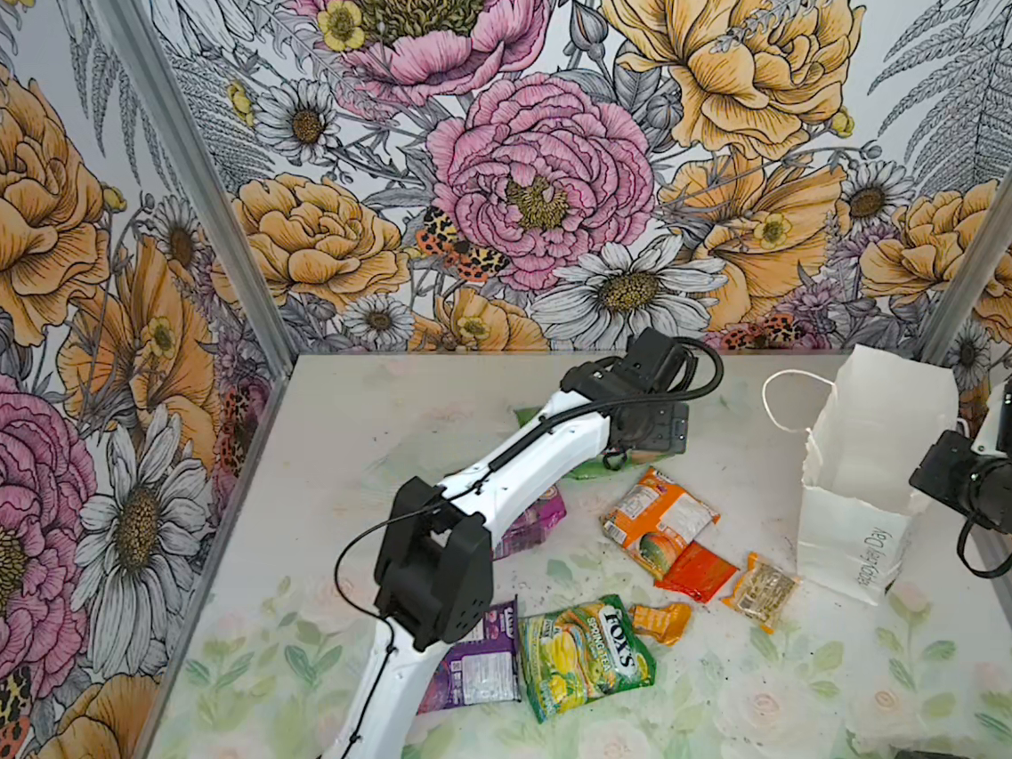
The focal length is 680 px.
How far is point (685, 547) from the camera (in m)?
0.965
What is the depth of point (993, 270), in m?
1.095
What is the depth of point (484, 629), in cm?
87.2
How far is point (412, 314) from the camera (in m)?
1.193
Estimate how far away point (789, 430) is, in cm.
85.2
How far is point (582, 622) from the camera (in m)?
0.882
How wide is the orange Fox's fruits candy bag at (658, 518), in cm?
11.9
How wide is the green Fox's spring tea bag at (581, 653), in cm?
15.6
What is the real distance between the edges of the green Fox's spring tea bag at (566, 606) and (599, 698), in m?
0.119
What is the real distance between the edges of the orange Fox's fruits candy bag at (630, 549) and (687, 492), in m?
0.126
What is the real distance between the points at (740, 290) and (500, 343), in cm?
43.9
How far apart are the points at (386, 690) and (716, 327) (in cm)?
86.4
